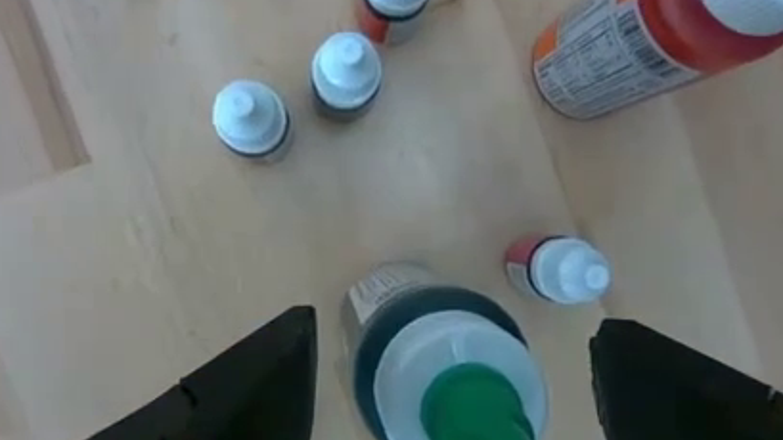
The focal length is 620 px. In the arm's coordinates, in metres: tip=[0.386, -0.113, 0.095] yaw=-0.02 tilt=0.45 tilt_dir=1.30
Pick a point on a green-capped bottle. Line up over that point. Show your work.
Green-capped bottle: at (447, 396)
Spot straight below the gripper: (462, 338)
Gap right in the picture ≈ -0.006 m
Gap up in the picture ≈ -0.007 m
Picture right, in the arm's axes = (cos(yaw), sin(yaw)) = (cos(-0.02), sin(-0.02)) = (1.000, -0.020)
Picture up, in the arm's axes = (-sin(yaw), cos(yaw)) = (0.020, 1.000)
Move = gap right * picture right + gap up * picture up = -0.006 * (1.000, -0.020) + (-0.007) * (0.020, 1.000) = (-0.006, -0.007) m
New position = tip + move = (0.386, -0.113) + (-0.006, -0.007) = (0.380, -0.120) m
Distance to move = sqrt((-0.006)^2 + (-0.007)^2) = 0.009 m
Lined up before moving (within 0.02 m)? 0.009 < 0.02, so yes
